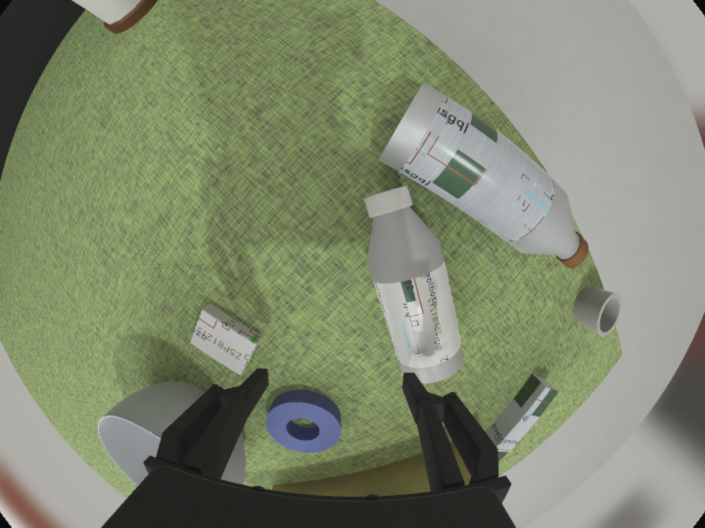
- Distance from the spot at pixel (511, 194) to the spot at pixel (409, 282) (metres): 0.084 m
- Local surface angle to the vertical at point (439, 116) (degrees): 87°
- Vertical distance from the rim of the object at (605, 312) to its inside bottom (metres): 0.039 m
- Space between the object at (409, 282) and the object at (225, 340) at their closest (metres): 0.104 m
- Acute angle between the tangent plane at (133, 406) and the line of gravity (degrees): 3°
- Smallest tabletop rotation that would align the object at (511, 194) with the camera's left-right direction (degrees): 28°
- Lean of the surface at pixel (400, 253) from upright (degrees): 62°
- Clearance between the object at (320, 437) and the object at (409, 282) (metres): 0.075 m
